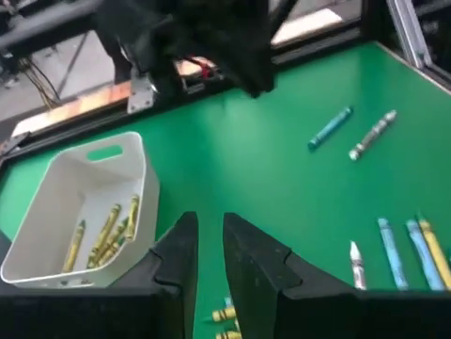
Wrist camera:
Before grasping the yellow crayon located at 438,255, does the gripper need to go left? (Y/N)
N.

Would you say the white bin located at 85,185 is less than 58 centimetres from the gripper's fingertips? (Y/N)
Y.

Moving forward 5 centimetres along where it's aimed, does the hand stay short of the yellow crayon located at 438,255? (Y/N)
Y.

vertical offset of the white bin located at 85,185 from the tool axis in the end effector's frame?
11.6 centimetres down.

